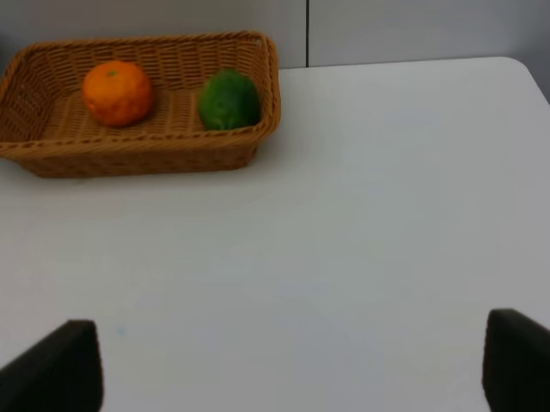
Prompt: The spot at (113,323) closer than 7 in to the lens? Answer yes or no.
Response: No

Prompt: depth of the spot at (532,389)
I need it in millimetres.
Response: Its depth is about 99 mm.

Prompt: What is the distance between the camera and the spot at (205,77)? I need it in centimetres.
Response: It's 62.4 cm away.

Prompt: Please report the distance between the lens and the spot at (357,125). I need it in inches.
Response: I'd say 23.0 in.

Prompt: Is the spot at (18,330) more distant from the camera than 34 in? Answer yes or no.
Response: No

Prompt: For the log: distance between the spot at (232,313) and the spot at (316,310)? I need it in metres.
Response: That's roughly 0.068 m.

